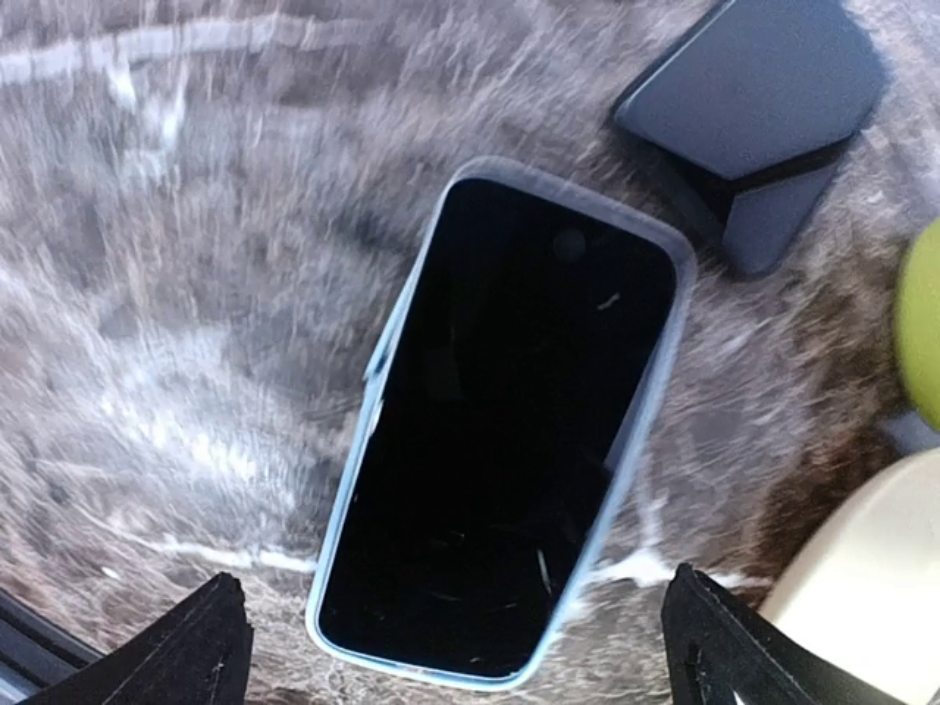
Determine, in the wrist camera frame, whether the TCP must shift up or down to point straight at the phone at [517, 373].
Answer: Head up to aim at the phone at [517, 373].
Left or right of the claw is the phone at [517, 373]?
Answer: My answer: right.
I need the approach-axis distance from the fingertips to the phone at [517, 373]. No need to be exact.
Answer: 0.05 m in the pointing direction.
